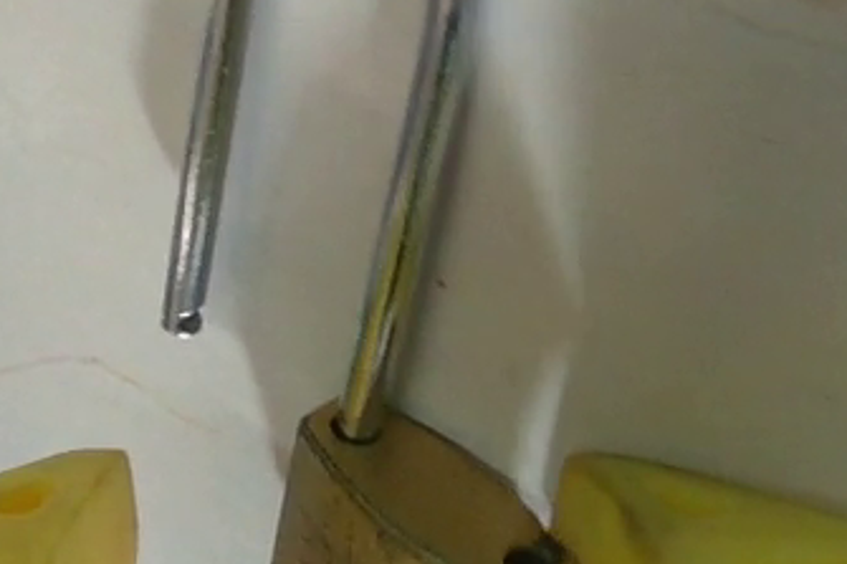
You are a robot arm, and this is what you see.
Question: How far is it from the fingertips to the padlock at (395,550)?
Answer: 0.3 inches.

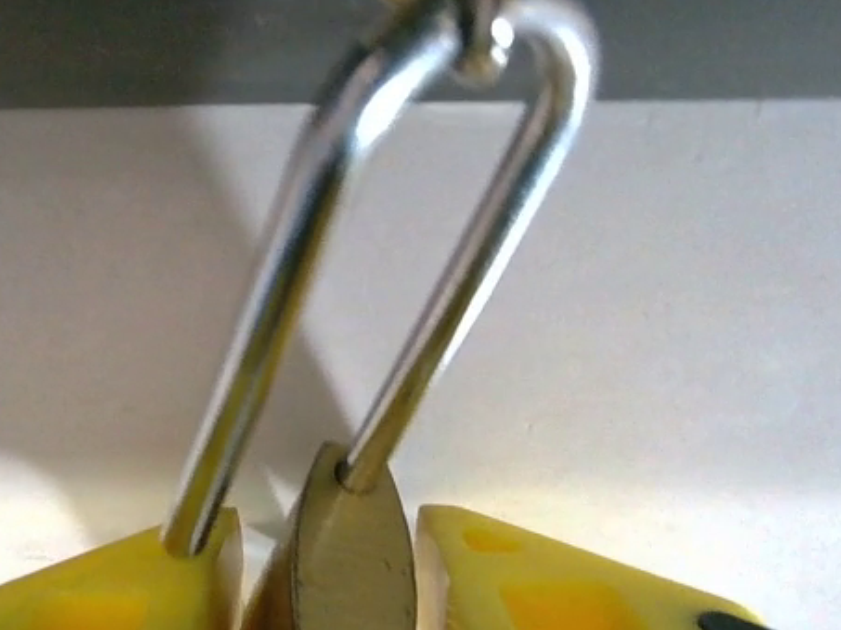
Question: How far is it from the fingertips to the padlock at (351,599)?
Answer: 0.8 inches.

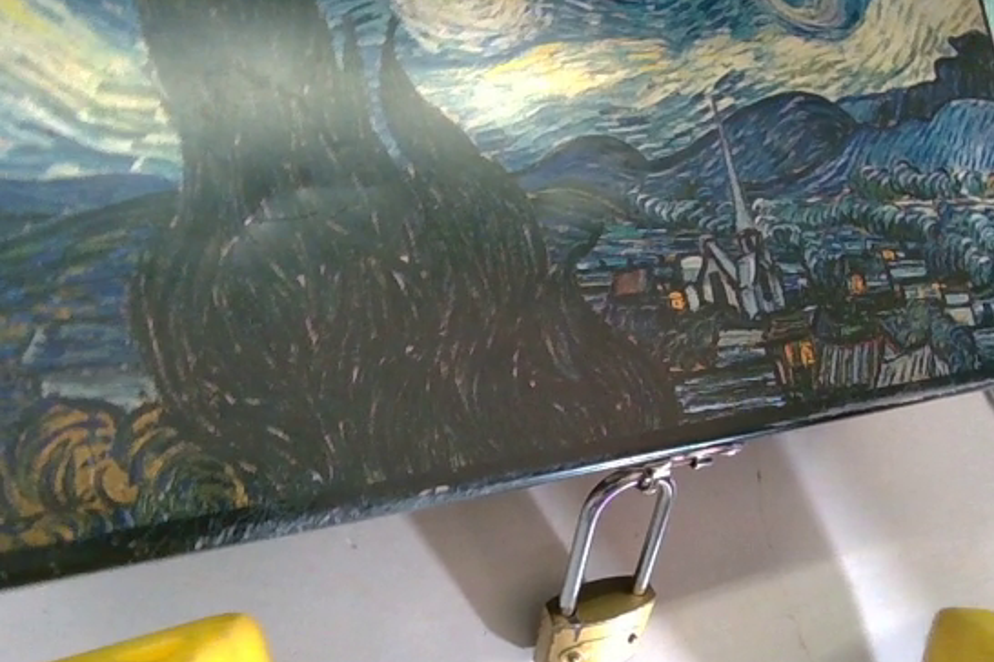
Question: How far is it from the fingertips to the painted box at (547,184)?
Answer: 3.1 inches.

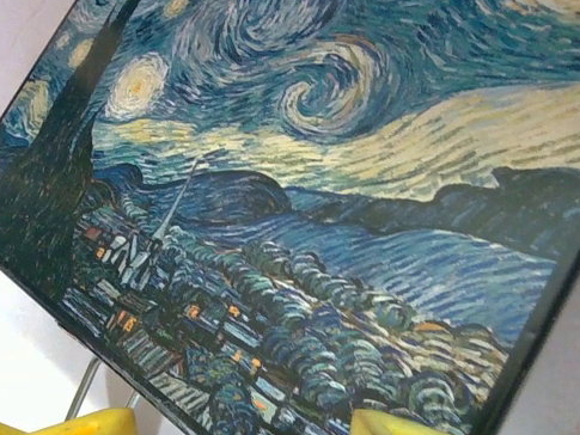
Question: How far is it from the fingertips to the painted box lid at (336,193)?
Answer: 2.5 inches.

